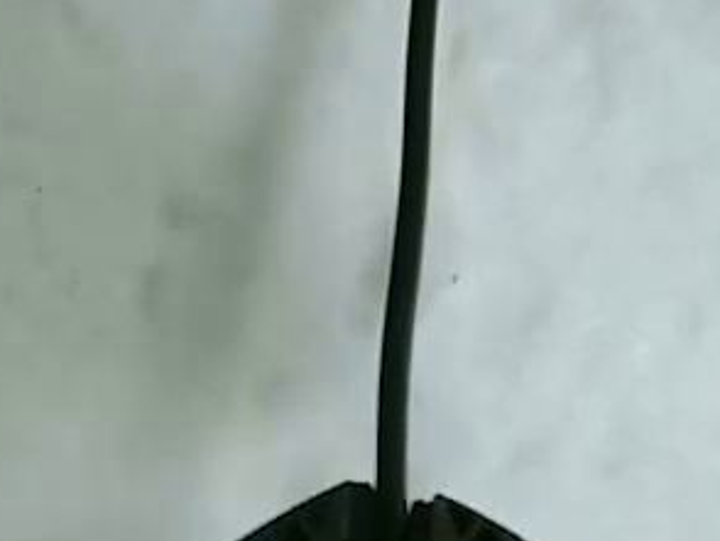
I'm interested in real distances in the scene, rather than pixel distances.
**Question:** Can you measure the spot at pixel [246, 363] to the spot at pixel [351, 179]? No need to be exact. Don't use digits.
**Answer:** three centimetres

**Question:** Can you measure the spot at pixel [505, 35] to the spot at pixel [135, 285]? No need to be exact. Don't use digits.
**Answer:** seven centimetres

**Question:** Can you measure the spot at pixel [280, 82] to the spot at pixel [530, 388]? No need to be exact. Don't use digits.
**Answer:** six centimetres

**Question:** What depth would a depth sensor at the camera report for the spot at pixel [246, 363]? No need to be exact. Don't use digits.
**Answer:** seventeen centimetres

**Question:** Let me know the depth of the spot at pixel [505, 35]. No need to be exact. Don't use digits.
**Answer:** seventeen centimetres

